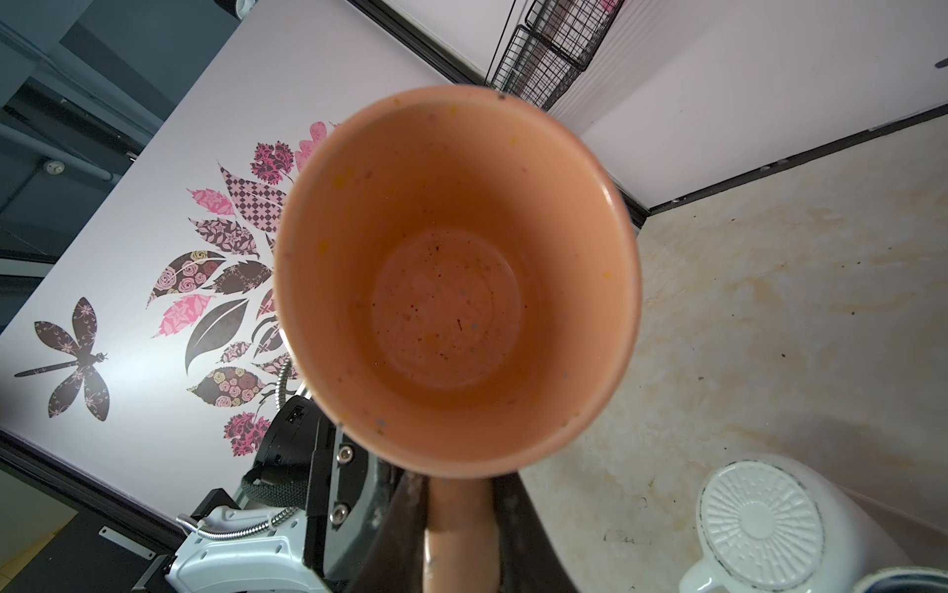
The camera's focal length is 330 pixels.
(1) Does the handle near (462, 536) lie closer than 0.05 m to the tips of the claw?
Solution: Yes.
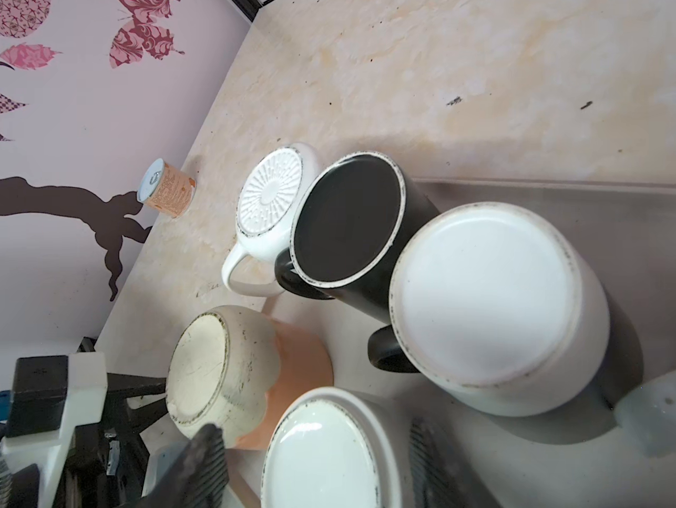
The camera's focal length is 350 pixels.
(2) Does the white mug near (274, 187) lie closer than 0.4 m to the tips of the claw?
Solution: Yes.
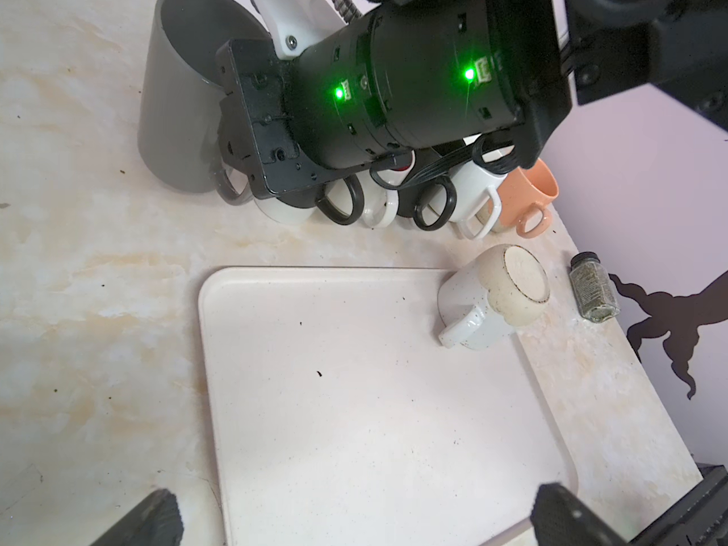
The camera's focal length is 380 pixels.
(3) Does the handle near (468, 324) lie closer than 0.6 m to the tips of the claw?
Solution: Yes.
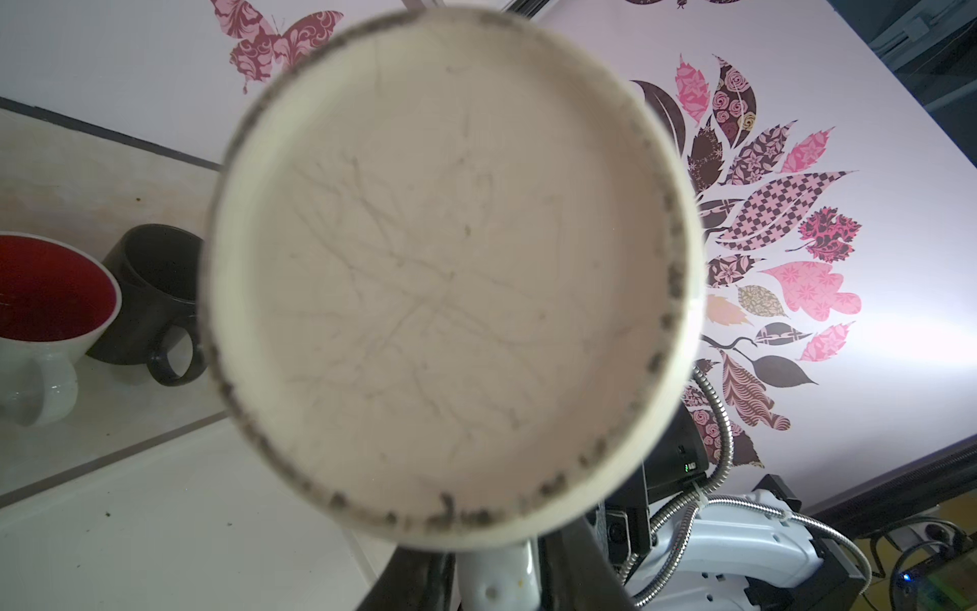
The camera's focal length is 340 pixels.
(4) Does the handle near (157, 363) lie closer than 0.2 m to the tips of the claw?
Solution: No.
